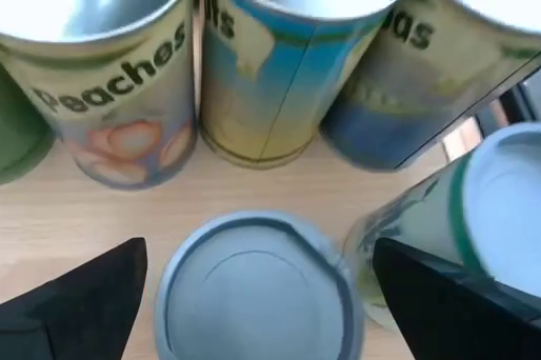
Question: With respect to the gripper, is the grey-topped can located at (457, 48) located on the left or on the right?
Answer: Right.

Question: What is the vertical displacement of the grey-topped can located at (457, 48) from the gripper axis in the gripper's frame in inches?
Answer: 2.4 in up.

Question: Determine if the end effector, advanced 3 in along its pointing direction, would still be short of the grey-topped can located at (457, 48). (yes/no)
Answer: No.

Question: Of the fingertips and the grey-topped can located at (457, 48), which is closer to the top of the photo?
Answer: The grey-topped can located at (457, 48).

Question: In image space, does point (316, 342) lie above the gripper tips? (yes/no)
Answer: No.

